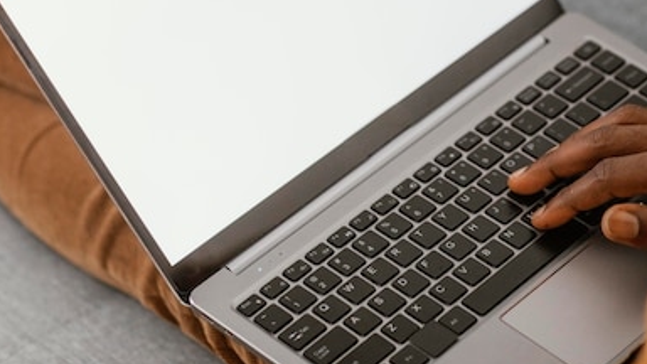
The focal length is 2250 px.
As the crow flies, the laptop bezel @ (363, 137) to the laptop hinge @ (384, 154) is 18 mm.
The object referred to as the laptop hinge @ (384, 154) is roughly 245 mm long.
